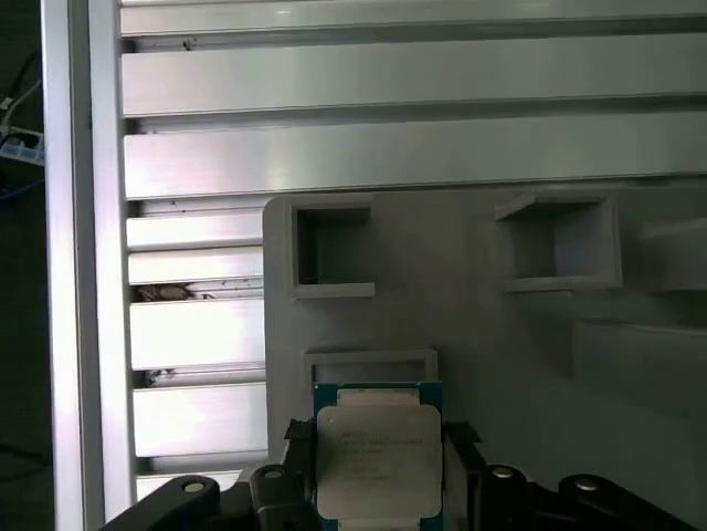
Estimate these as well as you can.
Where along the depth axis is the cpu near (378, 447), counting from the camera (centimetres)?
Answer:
14 centimeters or so.
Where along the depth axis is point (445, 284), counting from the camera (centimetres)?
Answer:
20 centimeters or so.
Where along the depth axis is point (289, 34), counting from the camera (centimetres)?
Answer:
21 centimeters or so.
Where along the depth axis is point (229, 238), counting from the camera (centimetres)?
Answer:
21 centimeters or so.
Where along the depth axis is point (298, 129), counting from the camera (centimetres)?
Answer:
21 centimeters or so.
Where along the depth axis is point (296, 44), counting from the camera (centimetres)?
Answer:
21 centimeters or so.
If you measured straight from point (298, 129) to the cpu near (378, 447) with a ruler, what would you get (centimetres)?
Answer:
approx 14 centimeters
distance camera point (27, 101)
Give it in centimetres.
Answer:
I'd estimate 102 centimeters.
